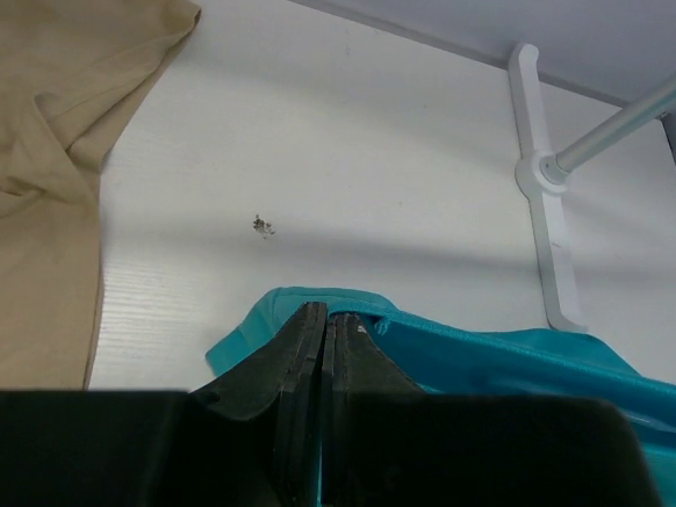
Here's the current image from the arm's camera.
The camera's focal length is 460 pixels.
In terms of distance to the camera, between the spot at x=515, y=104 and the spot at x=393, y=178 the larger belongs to the spot at x=515, y=104.
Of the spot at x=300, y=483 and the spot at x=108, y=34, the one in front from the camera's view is the spot at x=300, y=483.
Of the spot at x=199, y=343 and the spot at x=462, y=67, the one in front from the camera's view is the spot at x=199, y=343.
